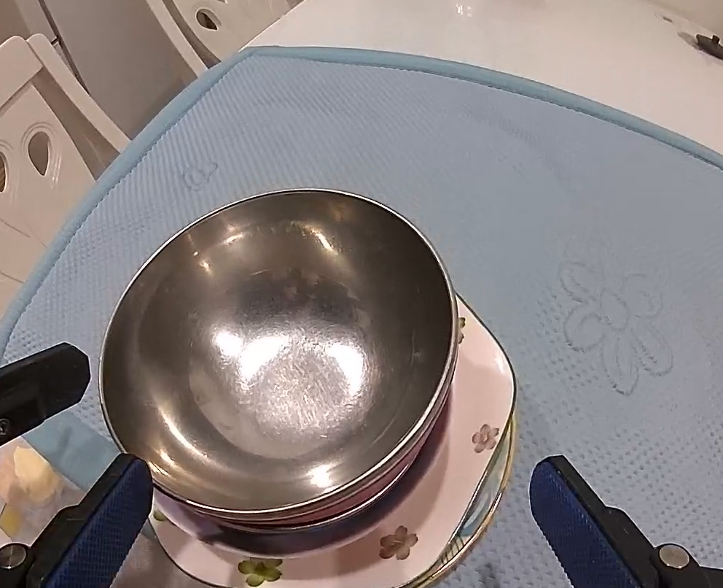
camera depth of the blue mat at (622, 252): 0.251 m
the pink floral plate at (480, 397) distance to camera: 0.166 m
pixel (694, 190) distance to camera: 0.282 m
